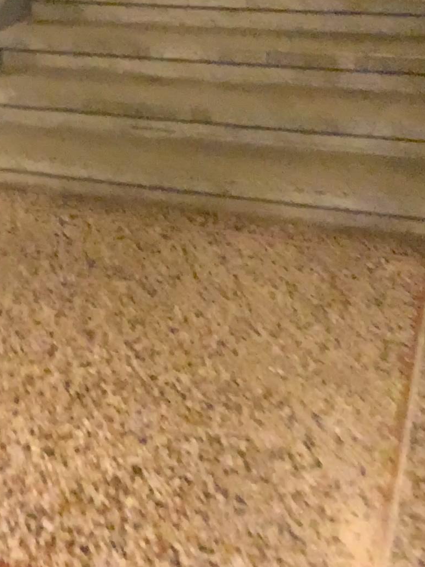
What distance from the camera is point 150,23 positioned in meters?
3.88

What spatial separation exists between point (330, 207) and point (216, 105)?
0.75 meters

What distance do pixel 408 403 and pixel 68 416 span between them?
2.77 feet

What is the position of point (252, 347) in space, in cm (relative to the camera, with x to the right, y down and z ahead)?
(11, 17, 249)

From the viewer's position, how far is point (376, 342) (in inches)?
98.6

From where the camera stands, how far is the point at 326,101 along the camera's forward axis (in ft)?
11.4

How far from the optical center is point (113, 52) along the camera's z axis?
381 cm

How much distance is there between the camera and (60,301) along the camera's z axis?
8.83 ft

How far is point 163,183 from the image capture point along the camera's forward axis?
10.6 feet

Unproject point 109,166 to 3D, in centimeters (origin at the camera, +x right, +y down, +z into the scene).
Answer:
(-39, -45, 332)

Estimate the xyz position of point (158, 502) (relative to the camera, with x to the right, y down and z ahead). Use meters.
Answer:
(-0.12, 0.47, 1.95)

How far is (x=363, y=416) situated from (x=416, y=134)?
1.43m

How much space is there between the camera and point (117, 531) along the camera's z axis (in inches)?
73.9

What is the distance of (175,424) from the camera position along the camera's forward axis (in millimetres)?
2183

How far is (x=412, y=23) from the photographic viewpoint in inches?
143
